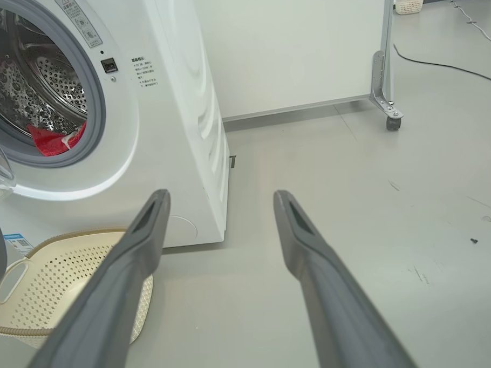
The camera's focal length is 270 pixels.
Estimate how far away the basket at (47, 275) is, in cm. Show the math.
True span ~ 25.4 cm
Endpoints: (3, 335), (79, 232)
Span in pixels = sqrt((79 - 3)**2 + (335 - 232)**2) = 128 px
Distance from the camera = focal length * true span / span in pixels = 270 * 25.4 / 128 = 53.6 cm
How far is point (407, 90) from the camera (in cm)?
115.5
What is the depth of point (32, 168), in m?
0.585
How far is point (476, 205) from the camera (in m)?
0.620
